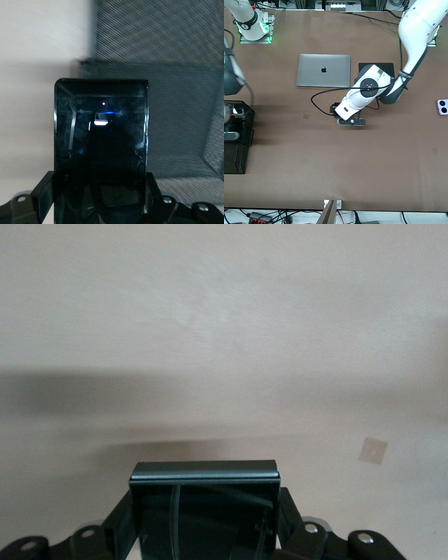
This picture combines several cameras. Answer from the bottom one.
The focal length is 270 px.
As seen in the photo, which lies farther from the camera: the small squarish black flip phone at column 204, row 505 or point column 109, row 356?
point column 109, row 356
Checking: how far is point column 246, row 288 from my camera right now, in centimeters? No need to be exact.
approximately 20 centimeters
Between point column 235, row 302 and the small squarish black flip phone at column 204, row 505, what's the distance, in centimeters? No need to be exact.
approximately 14 centimeters
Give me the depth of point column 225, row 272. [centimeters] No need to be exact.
approximately 20 centimeters
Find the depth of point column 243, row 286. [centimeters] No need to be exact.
approximately 20 centimeters
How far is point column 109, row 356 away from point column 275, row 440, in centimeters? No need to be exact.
approximately 15 centimeters
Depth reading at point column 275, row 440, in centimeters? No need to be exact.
approximately 23 centimeters
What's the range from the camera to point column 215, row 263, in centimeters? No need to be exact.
approximately 20 centimeters
